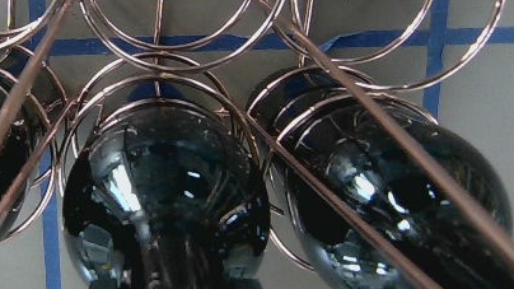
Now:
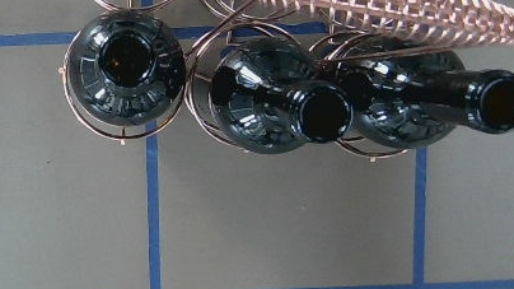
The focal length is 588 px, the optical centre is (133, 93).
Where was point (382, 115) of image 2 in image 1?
[352, 263]
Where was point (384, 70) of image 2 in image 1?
[368, 193]
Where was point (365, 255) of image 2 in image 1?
out of view
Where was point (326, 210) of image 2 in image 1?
[285, 284]
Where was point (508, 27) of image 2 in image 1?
out of view
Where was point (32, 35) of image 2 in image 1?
out of view
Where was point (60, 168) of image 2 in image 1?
out of view
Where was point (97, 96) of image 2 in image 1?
out of view
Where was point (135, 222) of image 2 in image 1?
out of view
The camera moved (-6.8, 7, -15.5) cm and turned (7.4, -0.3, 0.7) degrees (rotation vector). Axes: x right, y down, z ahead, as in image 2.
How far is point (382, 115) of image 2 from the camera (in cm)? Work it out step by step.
In image 1: (352, 263)
Lens distortion: small
With the camera's turn undone = (352, 263) rotated by (-7.4, 0.3, -0.7) degrees = (369, 347)
Shift in y = 347 - 115 = 232 px
Pixels from centre = 347 - 93 = 254 px
Depth = (focal length * move down - pixels from centre * move ahead) / shift = (588 * 7 - 254 * (-15.5)) / 232 = (4116 - (-3937)) / 232 = 8053 / 232 = 34.7 cm
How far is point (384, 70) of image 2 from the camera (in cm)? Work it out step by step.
In image 1: (368, 193)
Lens distortion: small
With the camera's turn undone = (368, 193) rotated by (-7.4, 0.3, -0.7) degrees = (381, 271)
Shift in y = 271 - 70 = 201 px
Pixels from centre = 271 - 93 = 178 px
Depth = (focal length * move down - pixels from centre * move ahead) / shift = (588 * 7 - 178 * (-15.5)) / 201 = (4116 - (-2759)) / 201 = 6875 / 201 = 34.2 cm
